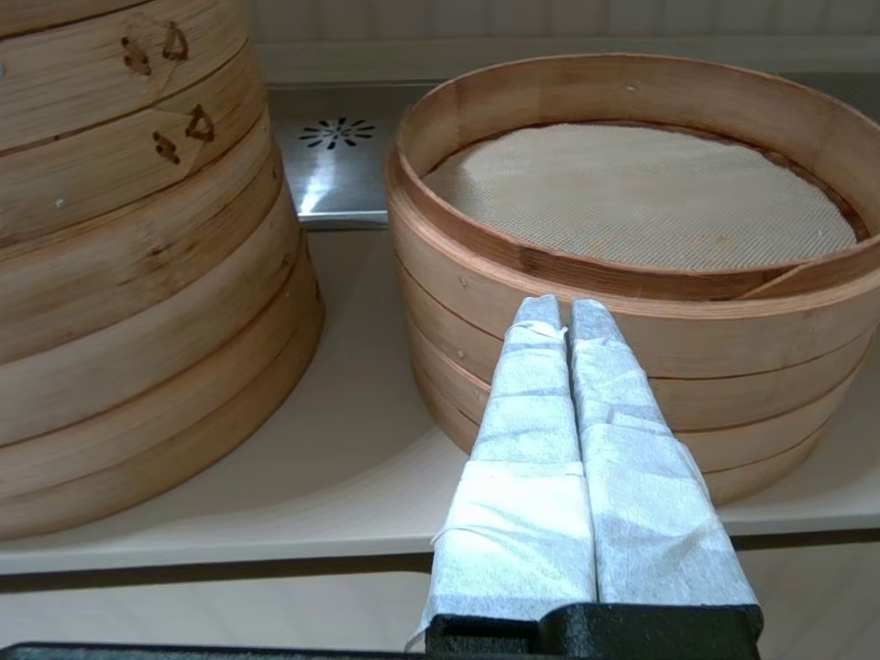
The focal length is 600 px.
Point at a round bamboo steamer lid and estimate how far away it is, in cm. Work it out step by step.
Position in the image: (2, 200)
Edges: (78, 132), (108, 211)
Span in pixels = sqrt((108 - 78)^2 + (211 - 132)^2) = 85 px
Actual span ≈ 3.0 cm
Depth = focal length * actual span / span in pixels = 600 * 3.0 / 85 = 21.2 cm
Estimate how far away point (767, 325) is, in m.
0.24
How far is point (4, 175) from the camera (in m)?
0.20
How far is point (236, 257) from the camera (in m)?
0.30
